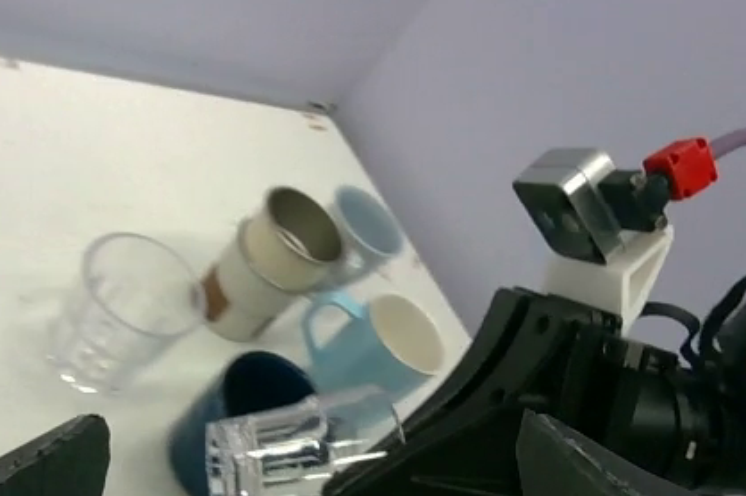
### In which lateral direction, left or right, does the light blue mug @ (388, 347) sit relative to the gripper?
right

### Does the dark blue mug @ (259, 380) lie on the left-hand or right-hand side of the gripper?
left

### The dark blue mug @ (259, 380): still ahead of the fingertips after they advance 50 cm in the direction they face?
nope

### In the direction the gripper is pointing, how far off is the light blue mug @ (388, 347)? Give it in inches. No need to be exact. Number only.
11

